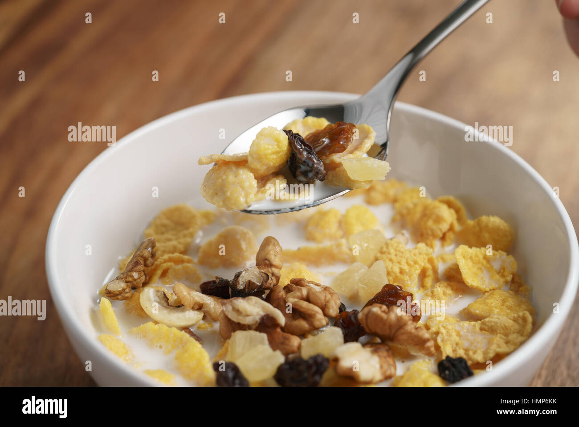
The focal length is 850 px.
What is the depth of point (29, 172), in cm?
31.0
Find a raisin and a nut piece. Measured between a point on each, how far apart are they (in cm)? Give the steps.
Raisin: pixel (301, 371), depth ≈ 20.7 cm
Nut piece: pixel (396, 328), depth ≈ 21.9 cm
Gap across the image ≈ 2.6 cm
Depth gap = 21.9 − 20.7 = 1.2 cm
Straight-line distance = √(gap across the image² + depth gap²) = √(2.6² + 1.2²) = 2.9 cm
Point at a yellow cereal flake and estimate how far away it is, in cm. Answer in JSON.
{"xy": [484, 337], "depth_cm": 22.8}
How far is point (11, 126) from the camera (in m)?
0.33
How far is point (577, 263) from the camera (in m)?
0.22
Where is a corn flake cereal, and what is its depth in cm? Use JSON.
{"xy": [484, 267], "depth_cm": 25.0}
